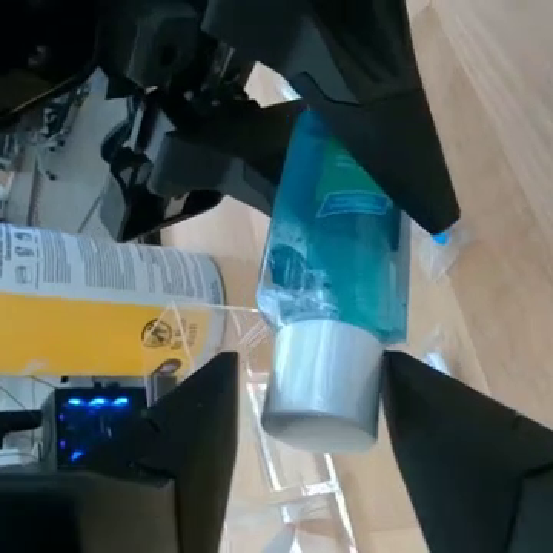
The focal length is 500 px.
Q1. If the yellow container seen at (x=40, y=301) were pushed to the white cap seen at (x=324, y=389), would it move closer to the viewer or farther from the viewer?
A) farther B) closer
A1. B

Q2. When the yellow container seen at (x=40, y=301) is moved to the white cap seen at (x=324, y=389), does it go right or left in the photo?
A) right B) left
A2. A

